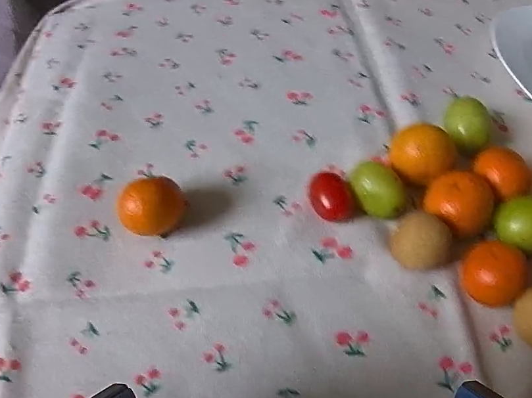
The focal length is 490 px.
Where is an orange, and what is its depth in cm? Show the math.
Pixel: (458, 196)
Edges: (435, 178), (489, 222)
Span in the image = √((489 − 435)² + (222 − 178)²) = 70 px
Real span ≈ 3.3 cm
Depth = focal length × real span / span in the image = 490 × 3.3 / 70 = 23.1 cm
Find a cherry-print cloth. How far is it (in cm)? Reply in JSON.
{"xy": [294, 371], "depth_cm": 19.7}
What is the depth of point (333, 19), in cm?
32.8
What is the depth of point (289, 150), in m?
0.259
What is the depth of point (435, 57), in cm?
30.6
